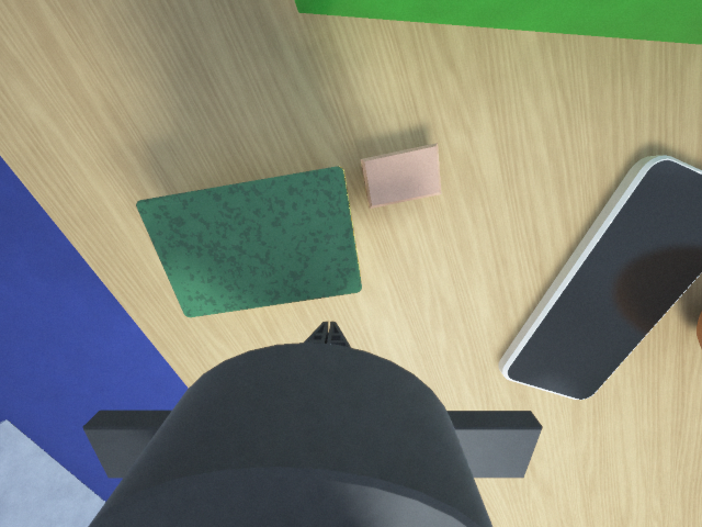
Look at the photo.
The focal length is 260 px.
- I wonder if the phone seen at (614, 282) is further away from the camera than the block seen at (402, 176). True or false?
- true
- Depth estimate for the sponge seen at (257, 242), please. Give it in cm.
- 11.0 cm
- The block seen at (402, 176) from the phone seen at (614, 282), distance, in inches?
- 5.2 in
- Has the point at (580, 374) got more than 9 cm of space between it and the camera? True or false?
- true
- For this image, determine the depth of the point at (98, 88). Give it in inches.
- 4.5 in
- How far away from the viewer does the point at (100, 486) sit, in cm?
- 117.9 cm
